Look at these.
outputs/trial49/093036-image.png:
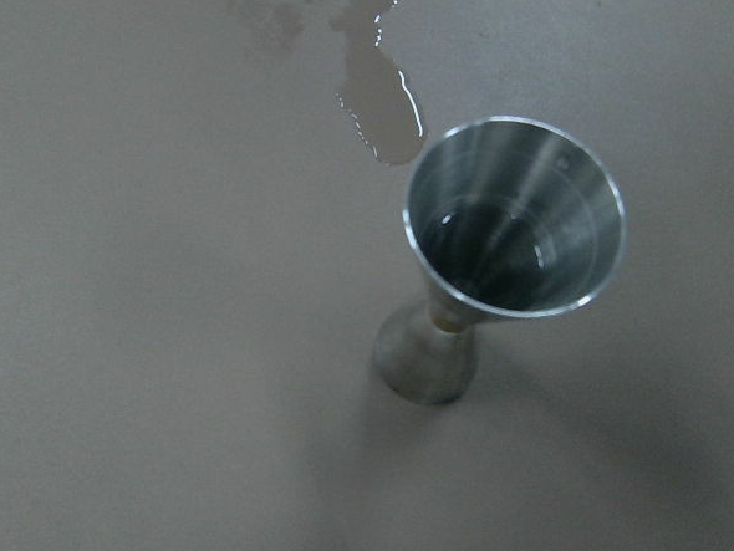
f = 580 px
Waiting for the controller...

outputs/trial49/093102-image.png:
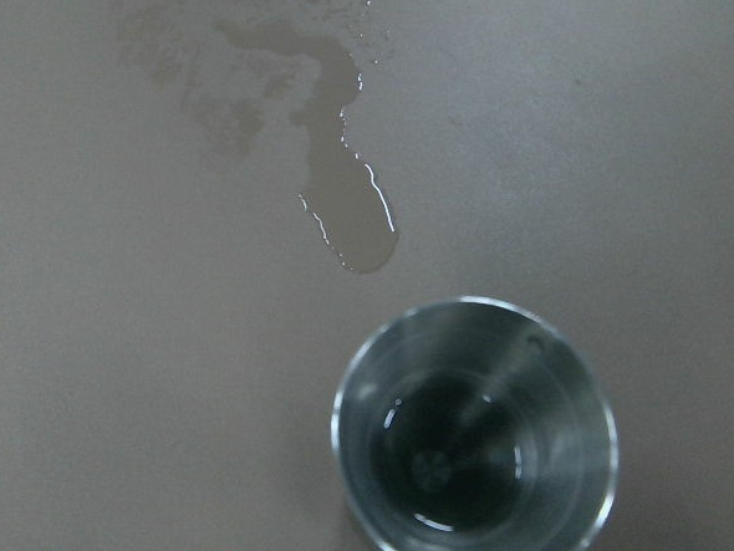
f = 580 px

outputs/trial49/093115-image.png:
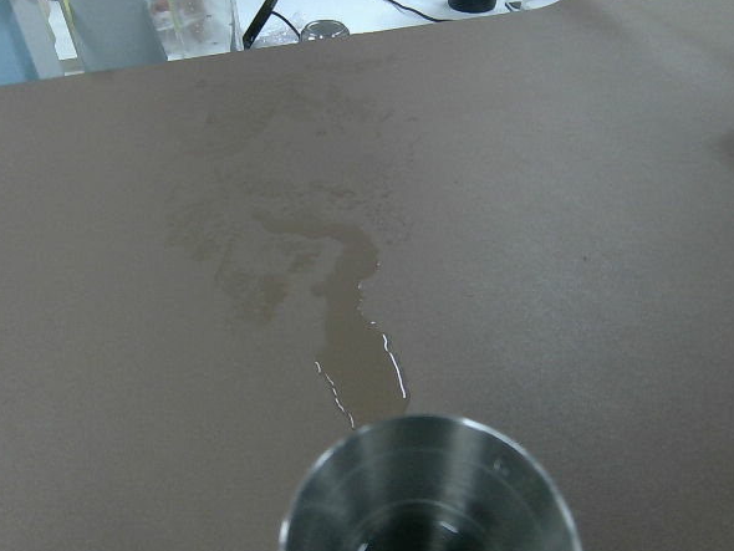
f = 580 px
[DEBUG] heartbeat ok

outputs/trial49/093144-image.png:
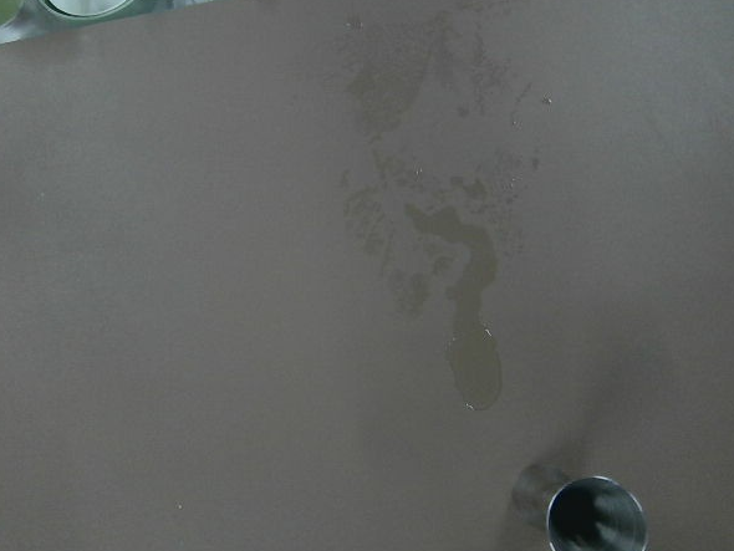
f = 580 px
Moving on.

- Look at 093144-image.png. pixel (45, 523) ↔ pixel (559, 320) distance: 0.392 m
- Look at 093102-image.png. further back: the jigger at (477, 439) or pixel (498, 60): pixel (498, 60)
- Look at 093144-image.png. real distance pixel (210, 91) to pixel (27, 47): 0.176 m
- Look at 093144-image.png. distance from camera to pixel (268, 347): 0.426 m
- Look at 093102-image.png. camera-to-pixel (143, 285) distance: 0.229 m
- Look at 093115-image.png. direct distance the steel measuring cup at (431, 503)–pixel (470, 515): 0.008 m
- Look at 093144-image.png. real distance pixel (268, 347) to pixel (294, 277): 0.056 m
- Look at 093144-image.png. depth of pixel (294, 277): 0.438 m
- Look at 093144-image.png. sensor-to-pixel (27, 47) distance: 0.505 m
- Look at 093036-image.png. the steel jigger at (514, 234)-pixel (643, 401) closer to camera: the steel jigger at (514, 234)
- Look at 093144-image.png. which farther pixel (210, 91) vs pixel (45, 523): pixel (210, 91)
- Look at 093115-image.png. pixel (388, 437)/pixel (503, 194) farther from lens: pixel (503, 194)
